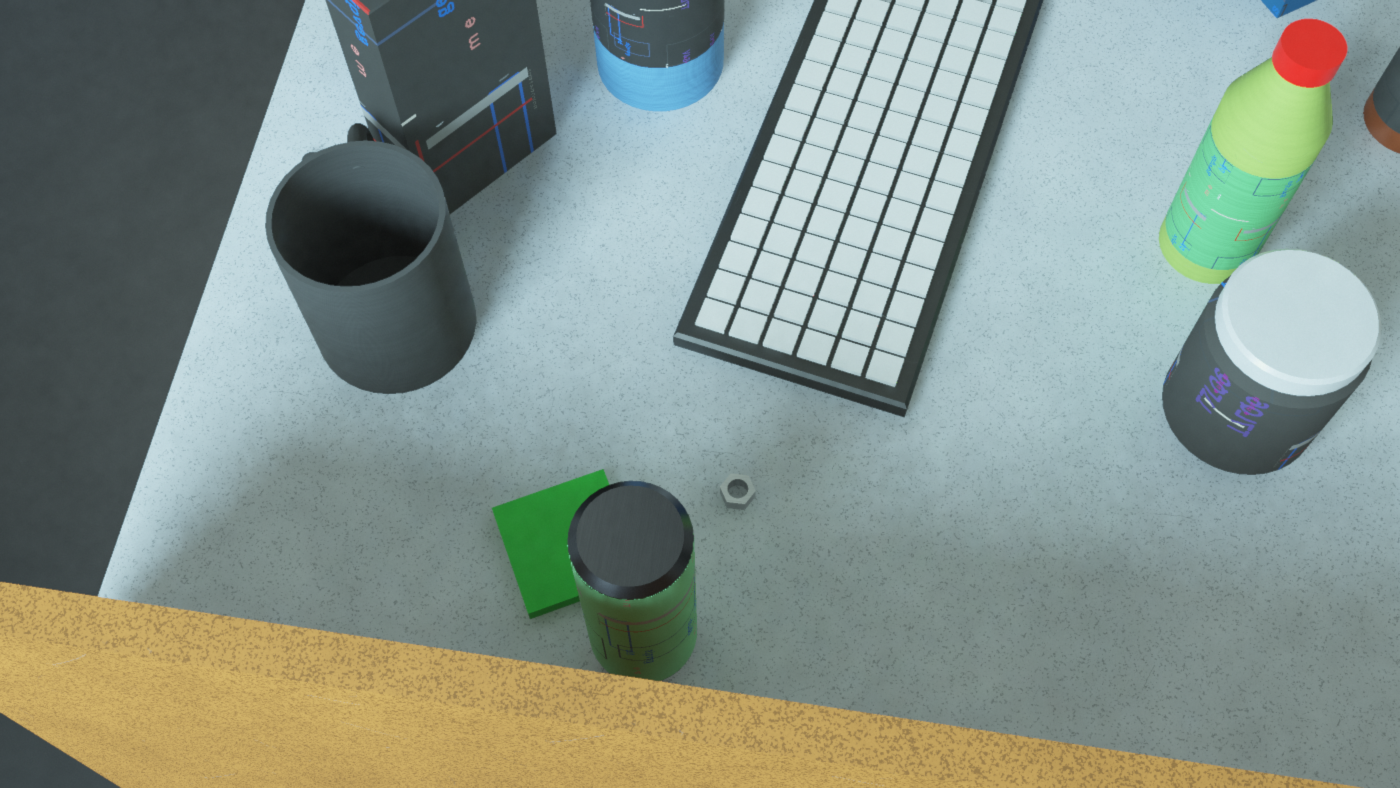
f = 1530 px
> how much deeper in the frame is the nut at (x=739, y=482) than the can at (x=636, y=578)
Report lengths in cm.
16.0
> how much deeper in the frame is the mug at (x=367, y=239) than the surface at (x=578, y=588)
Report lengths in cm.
17.0
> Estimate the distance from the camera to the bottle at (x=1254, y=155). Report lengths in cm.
74.0
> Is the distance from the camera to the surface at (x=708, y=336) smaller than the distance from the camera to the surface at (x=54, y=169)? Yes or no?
Yes
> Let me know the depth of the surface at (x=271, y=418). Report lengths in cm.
81.0
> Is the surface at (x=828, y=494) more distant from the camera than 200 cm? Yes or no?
No
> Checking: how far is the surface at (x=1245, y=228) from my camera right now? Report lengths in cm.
79.1
